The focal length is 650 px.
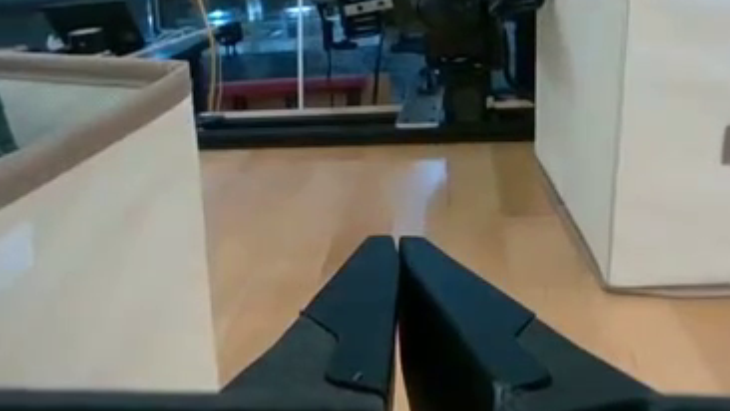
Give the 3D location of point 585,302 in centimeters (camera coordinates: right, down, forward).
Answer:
(13.9, 6.1, 42.6)

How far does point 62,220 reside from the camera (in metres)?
0.173

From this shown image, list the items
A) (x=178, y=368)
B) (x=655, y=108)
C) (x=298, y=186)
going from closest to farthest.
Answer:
(x=178, y=368)
(x=655, y=108)
(x=298, y=186)

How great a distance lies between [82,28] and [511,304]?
2.493 metres

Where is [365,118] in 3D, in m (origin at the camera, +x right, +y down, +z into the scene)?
(0.000, -0.107, 0.791)

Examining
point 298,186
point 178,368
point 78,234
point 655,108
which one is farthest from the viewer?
point 298,186

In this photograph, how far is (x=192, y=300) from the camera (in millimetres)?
264

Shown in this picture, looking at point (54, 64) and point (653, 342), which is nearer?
point (54, 64)

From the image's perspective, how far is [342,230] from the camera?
53.7 centimetres

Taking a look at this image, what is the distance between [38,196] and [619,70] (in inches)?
12.57

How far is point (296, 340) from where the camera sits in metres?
0.071

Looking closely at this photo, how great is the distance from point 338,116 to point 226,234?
305mm

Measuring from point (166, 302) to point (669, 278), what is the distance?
0.313 metres

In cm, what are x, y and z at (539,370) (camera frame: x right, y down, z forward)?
(1.7, 1.6, 6.5)

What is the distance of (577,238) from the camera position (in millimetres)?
499

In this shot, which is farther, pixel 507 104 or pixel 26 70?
pixel 507 104

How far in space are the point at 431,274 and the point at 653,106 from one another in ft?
1.065

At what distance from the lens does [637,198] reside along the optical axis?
39.3 cm

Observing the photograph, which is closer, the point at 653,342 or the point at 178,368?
the point at 178,368

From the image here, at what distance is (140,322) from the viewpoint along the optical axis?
0.225m

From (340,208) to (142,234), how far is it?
36.5cm

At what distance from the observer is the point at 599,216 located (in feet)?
1.421

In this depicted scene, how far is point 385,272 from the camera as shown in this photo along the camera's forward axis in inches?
3.52
